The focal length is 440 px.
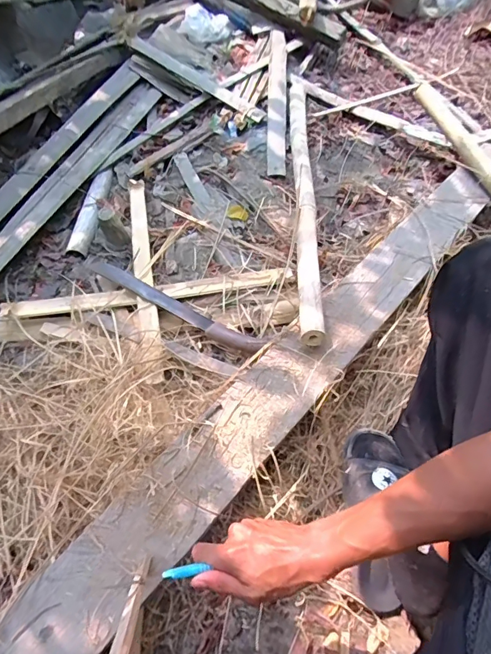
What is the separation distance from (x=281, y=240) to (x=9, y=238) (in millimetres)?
598

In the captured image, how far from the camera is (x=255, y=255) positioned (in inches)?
37.23

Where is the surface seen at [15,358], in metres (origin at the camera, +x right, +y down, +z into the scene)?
(-0.444, 0.061, 0.855)

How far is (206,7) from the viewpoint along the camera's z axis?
147.9cm

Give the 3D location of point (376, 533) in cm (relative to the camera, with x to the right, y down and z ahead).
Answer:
(11.8, 18.6, 39.8)

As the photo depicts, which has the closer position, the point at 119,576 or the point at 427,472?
the point at 427,472

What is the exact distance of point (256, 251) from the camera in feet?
3.115

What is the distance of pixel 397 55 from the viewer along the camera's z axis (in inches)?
53.76

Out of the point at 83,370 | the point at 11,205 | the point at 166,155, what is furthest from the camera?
the point at 166,155

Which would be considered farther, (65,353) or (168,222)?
(168,222)

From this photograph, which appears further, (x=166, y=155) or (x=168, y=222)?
(x=166, y=155)

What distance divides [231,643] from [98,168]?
3.424 feet

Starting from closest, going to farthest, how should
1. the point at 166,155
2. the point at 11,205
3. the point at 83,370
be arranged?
1. the point at 83,370
2. the point at 11,205
3. the point at 166,155

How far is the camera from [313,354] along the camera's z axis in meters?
0.679

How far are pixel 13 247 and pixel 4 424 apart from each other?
453 mm

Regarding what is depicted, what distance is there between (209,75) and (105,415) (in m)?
1.050

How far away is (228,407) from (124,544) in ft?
0.702

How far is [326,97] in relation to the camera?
1.261 m

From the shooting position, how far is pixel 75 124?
116.4 cm

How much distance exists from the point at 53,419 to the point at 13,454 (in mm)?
76

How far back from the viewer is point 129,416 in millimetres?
695

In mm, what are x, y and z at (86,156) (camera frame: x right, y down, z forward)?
(-407, -435, 1133)

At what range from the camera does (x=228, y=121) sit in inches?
46.22
